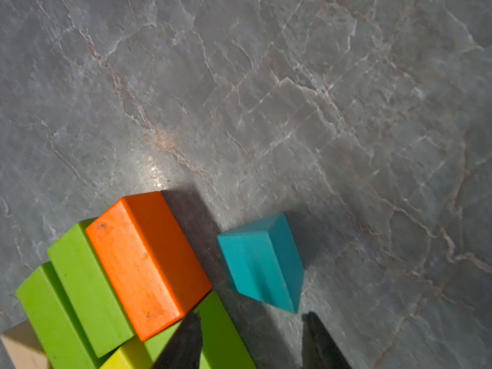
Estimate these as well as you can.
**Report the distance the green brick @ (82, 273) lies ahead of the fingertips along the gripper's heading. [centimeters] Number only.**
3.7

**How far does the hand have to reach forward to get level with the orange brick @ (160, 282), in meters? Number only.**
0.025

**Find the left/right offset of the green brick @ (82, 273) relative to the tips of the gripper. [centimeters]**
8.5 left

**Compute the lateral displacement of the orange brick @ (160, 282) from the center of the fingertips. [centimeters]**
4.0 left

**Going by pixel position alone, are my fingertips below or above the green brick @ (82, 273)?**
below

